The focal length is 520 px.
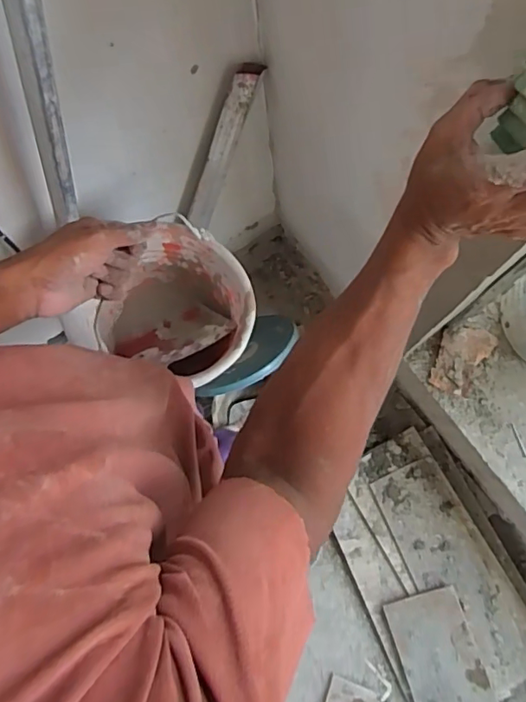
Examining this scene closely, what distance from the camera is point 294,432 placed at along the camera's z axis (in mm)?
397

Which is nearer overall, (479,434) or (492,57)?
(492,57)

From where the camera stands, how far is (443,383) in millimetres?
1090

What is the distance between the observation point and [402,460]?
4.217 ft

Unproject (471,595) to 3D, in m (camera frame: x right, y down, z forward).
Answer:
(0.494, 0.547, 1.237)

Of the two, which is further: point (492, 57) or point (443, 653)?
point (443, 653)

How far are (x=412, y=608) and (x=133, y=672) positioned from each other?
1.213m

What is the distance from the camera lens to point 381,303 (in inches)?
14.92

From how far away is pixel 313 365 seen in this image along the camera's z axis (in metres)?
0.405

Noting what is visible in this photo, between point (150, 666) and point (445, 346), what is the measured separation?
1.002m

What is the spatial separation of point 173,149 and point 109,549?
2.180 ft

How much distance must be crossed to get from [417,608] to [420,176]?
1172mm

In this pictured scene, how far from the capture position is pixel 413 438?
1.293 metres

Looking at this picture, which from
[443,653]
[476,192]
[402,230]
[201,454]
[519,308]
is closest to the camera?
[476,192]

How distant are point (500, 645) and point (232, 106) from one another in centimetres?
127.3

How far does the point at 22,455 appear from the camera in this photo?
0.261 metres

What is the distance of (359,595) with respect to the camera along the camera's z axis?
1.338 metres

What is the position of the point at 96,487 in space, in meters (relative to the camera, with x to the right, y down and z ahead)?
(-0.078, 0.063, 0.278)

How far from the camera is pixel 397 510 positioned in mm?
1283

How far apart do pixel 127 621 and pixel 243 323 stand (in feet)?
1.654

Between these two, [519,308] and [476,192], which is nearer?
[476,192]

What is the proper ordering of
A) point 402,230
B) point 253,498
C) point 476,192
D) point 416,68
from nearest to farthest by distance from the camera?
point 476,192, point 253,498, point 402,230, point 416,68

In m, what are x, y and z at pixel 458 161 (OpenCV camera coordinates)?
(0.129, -0.125, 0.309)
